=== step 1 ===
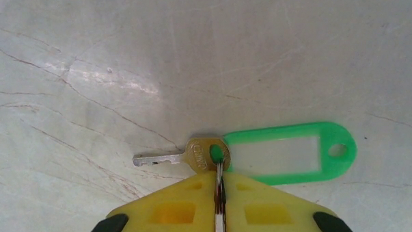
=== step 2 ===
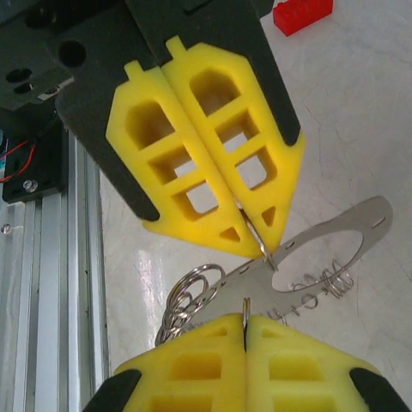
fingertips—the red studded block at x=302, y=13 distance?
39.1 cm
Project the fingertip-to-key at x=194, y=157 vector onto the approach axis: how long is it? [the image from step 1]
0.5 cm
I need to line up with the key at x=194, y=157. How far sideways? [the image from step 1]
0.9 cm left
